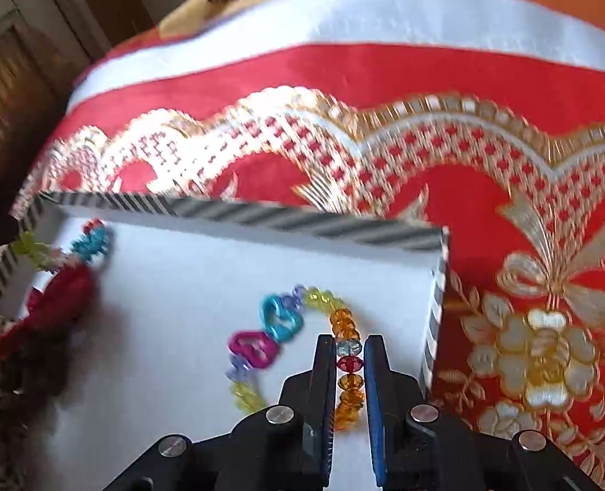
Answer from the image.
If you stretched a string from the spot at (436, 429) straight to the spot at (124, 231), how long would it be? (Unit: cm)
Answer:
23.2cm
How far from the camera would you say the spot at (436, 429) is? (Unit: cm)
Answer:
6.4cm
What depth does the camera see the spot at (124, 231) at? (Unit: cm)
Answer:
22.7cm
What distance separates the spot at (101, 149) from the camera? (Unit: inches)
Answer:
10.2in
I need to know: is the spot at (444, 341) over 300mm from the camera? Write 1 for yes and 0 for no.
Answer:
0
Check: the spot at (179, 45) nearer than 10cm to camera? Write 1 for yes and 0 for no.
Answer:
0
